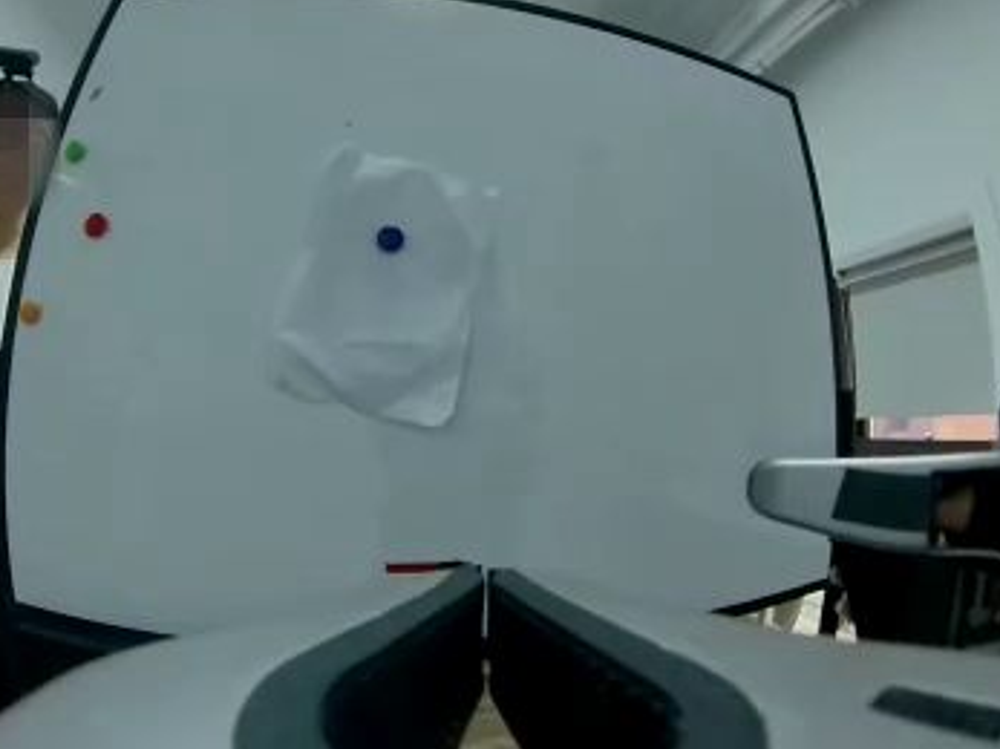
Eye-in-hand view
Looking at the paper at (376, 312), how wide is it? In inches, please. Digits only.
7.9
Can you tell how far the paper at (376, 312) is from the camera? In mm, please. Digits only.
467
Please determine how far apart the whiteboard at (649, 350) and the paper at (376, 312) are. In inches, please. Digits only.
13.1
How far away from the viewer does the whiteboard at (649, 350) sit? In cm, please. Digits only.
52.4
